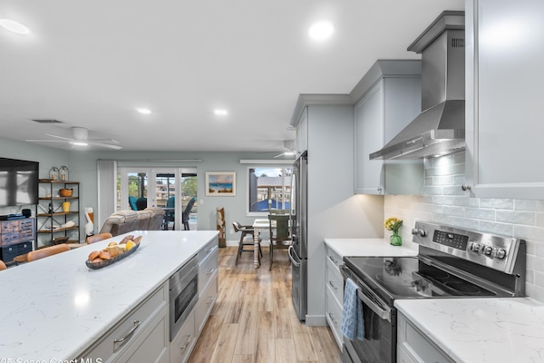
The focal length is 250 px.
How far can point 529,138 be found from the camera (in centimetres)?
86

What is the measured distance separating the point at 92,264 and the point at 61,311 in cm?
59

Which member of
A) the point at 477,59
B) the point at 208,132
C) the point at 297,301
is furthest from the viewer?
the point at 208,132

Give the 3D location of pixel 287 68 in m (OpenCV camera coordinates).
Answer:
(0.12, -0.89, 1.97)

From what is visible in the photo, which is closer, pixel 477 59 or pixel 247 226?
pixel 477 59

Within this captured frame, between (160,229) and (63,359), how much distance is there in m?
5.19

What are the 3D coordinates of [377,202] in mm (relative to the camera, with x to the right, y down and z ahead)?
(1099, 225, 2583)

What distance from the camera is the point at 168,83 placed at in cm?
222

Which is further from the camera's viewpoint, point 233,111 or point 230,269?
point 230,269

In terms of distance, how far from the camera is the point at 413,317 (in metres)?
1.02

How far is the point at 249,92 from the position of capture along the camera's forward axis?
95.8 inches

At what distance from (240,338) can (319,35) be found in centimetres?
258

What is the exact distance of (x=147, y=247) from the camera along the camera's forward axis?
7.34ft

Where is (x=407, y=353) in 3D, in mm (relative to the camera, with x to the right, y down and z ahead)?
(591, 751, 1069)

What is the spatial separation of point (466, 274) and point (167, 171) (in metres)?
6.45

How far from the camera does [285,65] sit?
193 cm

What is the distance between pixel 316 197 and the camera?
253cm

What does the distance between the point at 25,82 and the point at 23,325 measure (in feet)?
7.45

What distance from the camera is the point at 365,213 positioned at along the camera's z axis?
8.42 feet

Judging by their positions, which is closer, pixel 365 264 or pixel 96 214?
pixel 365 264

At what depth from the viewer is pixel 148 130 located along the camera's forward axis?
399 centimetres

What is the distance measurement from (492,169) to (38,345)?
5.75 ft

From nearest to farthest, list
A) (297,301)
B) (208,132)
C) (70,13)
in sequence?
(70,13), (297,301), (208,132)
